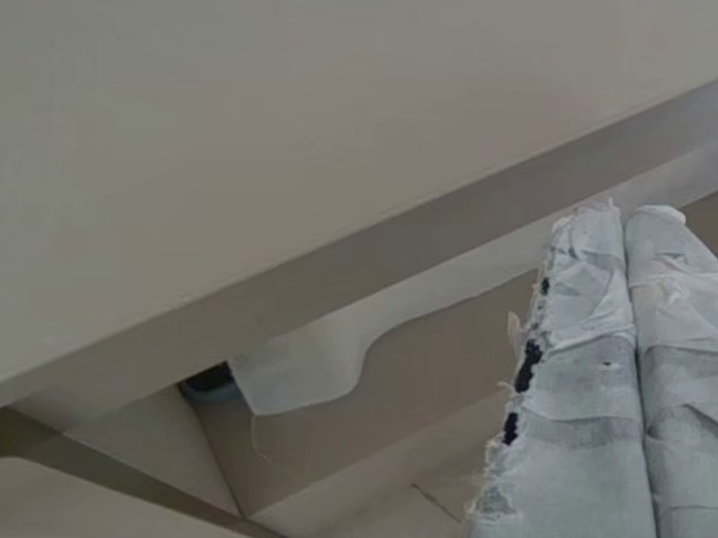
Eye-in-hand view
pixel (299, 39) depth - 23.3 centimetres
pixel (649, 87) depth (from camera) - 22.4 centimetres
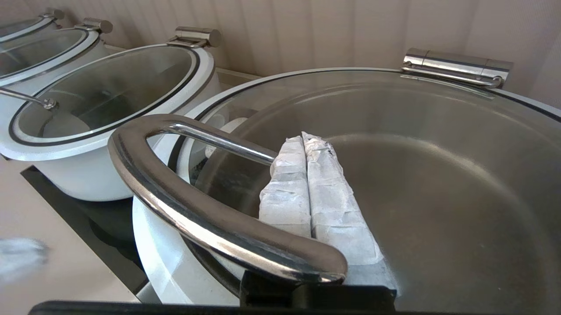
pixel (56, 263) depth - 35.8 centimetres
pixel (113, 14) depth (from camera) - 83.8 centimetres
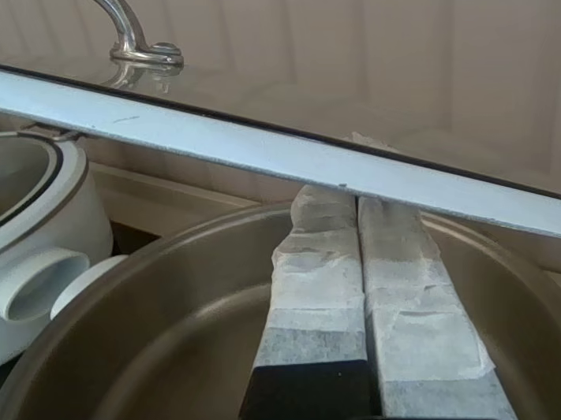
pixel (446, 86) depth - 39.4 centimetres
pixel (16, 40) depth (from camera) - 70.6 centimetres
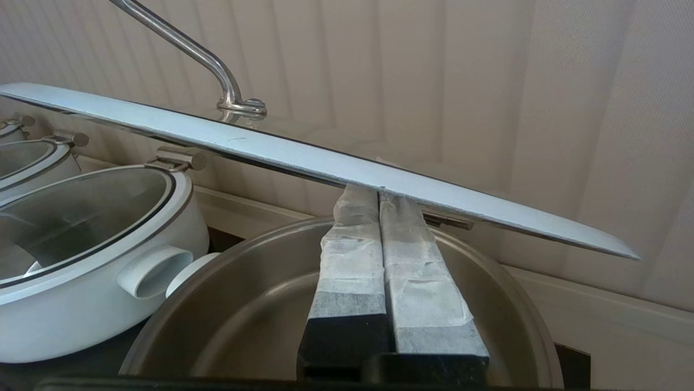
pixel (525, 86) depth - 33.3 centimetres
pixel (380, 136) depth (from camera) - 45.1 centimetres
